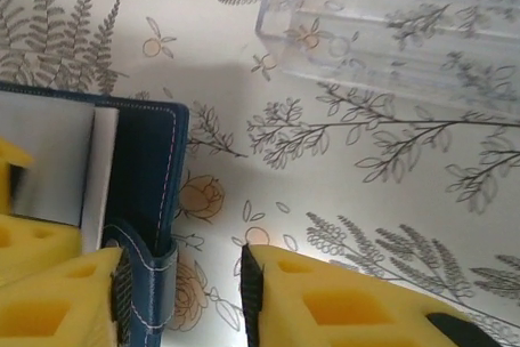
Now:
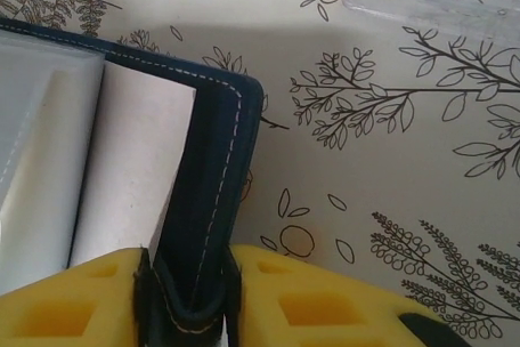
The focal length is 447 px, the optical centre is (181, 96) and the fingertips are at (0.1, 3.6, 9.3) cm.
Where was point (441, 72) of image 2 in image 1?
[343, 112]
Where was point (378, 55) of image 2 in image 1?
[303, 102]
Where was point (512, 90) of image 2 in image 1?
[387, 122]
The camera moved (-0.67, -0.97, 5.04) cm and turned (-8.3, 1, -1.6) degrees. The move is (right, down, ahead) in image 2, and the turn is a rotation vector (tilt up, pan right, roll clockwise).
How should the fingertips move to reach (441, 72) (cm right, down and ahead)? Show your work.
In image 1: (343, 112)
Lens distortion: small
Without the rotation = (343, 112) rotated by (8.3, -1, 1.6) degrees = (335, 52)
Disparity in x = 335 - 441 = -106 px
Pixels from centre = 335 - 181 = 154 px
Depth = (focal length * move right - pixels from centre * move ahead) / disparity = (447 * (-0.67) - 154 * 5.04) / (-106) = (-299.49 - 776.16) / (-106) = -1075.65 / (-106) = 10.1 cm
Right of the camera = (x - centre x) * depth / focal length = (441 - 181) * 10.1 / 447 = 5.9 cm
Down from the camera = (y - centre y) * depth / focal length = (72 - 96) * 10.1 / 447 = -0.5 cm
From the fingertips = (right, down, depth) - fingertips = (5.9, -0.5, 10.1) - (0.1, 3.6, 9.3) = (5.8, -4.1, 0.8) cm
Would closing now pinch that exact spot? no
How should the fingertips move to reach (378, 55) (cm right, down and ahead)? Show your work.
In image 1: (303, 102)
Lens distortion: small
Without the rotation = (303, 102) rotated by (8.3, -1, 1.6) degrees = (296, 40)
Disparity in x = 296 - 378 = -82 px
Pixels from centre = 296 - 181 = 115 px
Depth = (focal length * move right - pixels from centre * move ahead) / disparity = (447 * (-0.67) - 115 * 5.04) / (-82) = (-299.49 - 579.6) / (-82) = -879.09 / (-82) = 10.7 cm
Right of the camera = (x - centre x) * depth / focal length = (378 - 181) * 10.7 / 447 = 4.7 cm
Down from the camera = (y - centre y) * depth / focal length = (55 - 96) * 10.7 / 447 = -1.0 cm
From the fingertips = (right, down, depth) - fingertips = (4.7, -1.0, 10.7) - (0.1, 3.6, 9.3) = (4.6, -4.6, 1.4) cm
Would closing now pinch that exact spot? no
